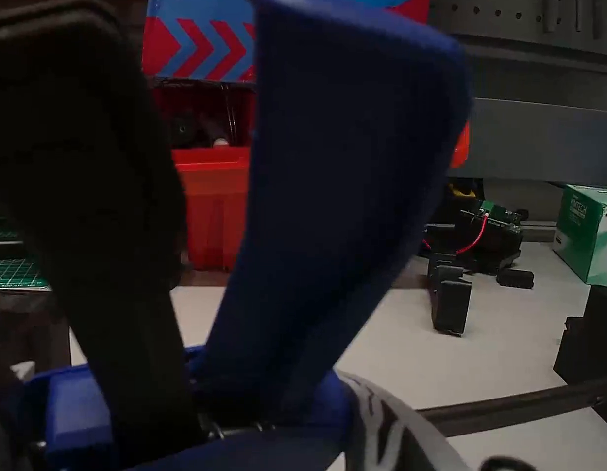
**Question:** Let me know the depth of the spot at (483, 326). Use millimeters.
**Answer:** 358 mm

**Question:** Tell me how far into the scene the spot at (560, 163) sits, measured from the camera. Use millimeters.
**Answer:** 563 mm

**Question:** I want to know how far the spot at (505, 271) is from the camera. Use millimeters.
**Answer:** 460 mm

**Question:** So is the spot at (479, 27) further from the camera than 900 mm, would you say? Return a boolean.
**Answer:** false

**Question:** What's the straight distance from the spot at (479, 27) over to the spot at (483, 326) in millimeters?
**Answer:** 339 mm

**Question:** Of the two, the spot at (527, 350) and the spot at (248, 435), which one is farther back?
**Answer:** the spot at (527, 350)

